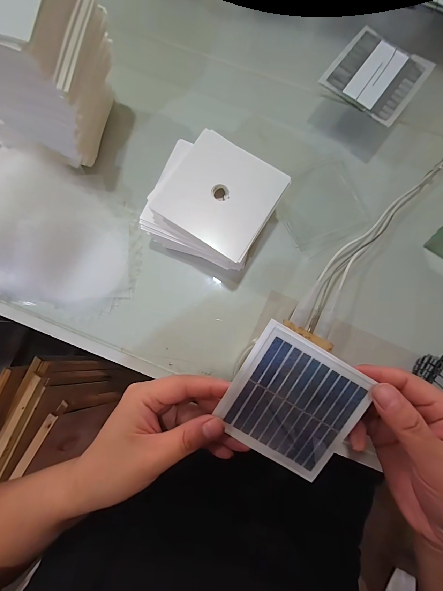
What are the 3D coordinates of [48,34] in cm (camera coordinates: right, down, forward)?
(-12.5, -18.7, 18.8)

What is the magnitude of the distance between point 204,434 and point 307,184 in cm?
29.1

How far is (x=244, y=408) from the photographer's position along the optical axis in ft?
0.657

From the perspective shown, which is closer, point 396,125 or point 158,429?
point 158,429

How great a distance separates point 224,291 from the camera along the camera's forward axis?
0.986 ft

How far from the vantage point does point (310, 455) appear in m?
0.202

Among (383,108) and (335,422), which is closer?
(335,422)

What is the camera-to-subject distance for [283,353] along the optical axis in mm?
194

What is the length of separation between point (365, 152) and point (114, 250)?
0.330 metres

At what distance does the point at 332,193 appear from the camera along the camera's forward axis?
0.315 m

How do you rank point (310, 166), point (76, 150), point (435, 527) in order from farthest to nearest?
point (310, 166)
point (76, 150)
point (435, 527)

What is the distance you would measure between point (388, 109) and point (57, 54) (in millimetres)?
313

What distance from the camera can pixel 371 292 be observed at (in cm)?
30.0

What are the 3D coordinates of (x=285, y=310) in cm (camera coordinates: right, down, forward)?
(7.3, 1.7, 29.7)

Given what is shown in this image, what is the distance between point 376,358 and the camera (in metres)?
0.303

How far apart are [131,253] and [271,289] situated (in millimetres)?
168

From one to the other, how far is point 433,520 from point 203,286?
0.261 metres

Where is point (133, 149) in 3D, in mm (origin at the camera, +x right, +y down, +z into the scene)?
(-108, -178, 320)

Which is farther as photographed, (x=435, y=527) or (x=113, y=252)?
(x=113, y=252)

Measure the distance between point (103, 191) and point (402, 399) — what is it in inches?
13.52

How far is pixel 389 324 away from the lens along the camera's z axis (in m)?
0.304

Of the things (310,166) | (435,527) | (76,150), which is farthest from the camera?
(310,166)

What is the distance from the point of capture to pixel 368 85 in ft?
0.924
